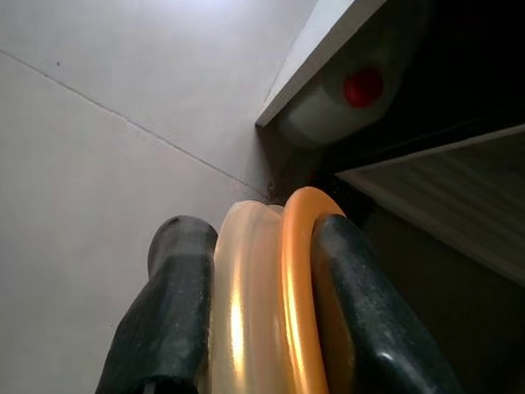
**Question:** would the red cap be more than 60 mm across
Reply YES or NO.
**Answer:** NO

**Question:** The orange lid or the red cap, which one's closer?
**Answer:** The orange lid

